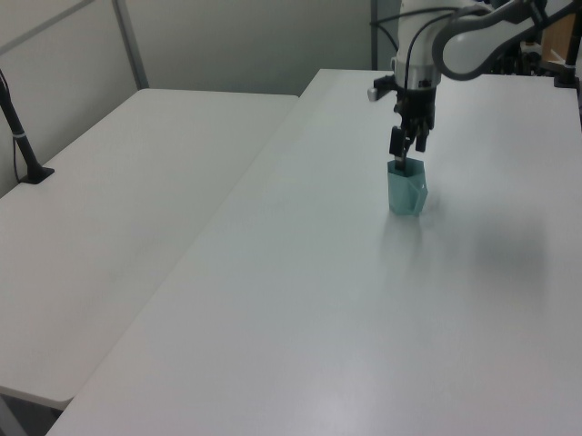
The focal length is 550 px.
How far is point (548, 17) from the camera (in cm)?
85.1
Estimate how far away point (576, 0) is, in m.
0.832
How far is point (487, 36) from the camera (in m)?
0.883
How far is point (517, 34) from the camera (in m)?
0.873
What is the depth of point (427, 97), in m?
1.069
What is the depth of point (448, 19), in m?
0.986
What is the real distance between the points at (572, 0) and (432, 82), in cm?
27.3
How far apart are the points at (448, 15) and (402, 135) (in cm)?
23.1
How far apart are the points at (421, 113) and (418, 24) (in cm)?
17.6
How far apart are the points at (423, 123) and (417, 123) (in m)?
0.022
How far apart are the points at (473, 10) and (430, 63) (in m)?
0.113
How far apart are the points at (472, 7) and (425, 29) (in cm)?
8.7
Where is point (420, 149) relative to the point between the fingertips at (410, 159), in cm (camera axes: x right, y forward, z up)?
2.7, 2.4, 2.4
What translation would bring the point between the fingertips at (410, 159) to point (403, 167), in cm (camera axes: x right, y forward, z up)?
-2.4, -4.0, -2.1
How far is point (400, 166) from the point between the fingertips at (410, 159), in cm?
5.8
